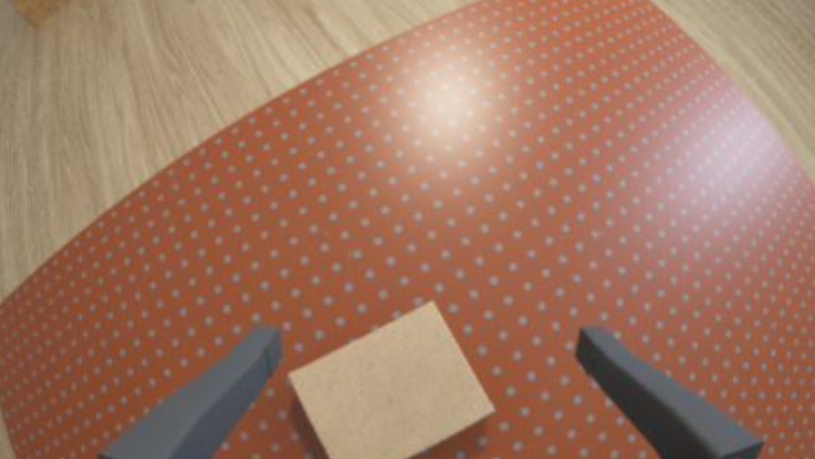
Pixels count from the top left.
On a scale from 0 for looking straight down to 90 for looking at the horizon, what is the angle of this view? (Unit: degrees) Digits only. 20
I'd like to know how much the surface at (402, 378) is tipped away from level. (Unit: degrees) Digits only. 0
